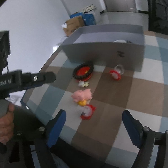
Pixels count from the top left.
Question: With the pink pig charm near 82,96 as zero, what's the depth of the small white charm near 83,84 in inches? Reply in plain English.
Answer: Relative to the camera, the small white charm near 83,84 is deeper than the pink pig charm near 82,96 by 1.1 inches.

Question: Using depth, how far is the small white charm near 83,84 from the pink pig charm near 82,96 in inches? Reply in plain English.
Answer: The pink pig charm near 82,96 lies at a distance from the small white charm near 83,84 of about 1.3 inches.

Question: does the camera sit more than 10 inches from the grey box near 106,53
Answer yes or no.
Answer: No.

